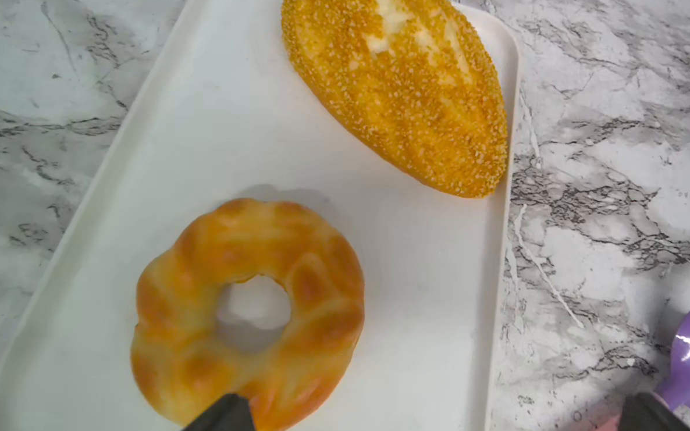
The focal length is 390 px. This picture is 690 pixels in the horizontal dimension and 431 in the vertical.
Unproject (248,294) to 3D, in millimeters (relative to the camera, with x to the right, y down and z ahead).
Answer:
(-46, 37, 218)

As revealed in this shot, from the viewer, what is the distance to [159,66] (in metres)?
0.249

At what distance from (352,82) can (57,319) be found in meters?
0.176

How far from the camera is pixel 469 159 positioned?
8.22 inches

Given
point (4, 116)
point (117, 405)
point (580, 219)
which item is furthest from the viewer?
point (4, 116)

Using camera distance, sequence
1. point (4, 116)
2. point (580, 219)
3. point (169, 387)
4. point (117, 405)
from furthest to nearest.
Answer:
1. point (4, 116)
2. point (580, 219)
3. point (117, 405)
4. point (169, 387)

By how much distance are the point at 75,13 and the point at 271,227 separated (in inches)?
7.48

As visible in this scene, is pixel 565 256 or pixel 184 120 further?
pixel 184 120

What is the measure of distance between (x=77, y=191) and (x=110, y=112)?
0.046 metres

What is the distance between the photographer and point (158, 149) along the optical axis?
246mm

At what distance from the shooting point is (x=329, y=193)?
236mm

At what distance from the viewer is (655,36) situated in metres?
0.276

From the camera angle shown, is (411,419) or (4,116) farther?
(4,116)

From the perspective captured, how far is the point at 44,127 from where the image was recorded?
253 mm

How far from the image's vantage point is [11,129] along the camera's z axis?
0.253 metres

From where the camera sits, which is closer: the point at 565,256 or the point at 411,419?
the point at 411,419

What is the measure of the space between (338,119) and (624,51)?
242 mm

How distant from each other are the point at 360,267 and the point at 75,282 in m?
0.137

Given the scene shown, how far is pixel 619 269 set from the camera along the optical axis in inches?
8.77

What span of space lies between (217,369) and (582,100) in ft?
0.913

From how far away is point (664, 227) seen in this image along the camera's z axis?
0.229 m

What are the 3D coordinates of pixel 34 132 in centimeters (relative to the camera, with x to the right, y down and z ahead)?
(-16.3, -4.4, 25.2)

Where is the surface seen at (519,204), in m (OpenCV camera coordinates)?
(0.114, -0.006, 0.236)
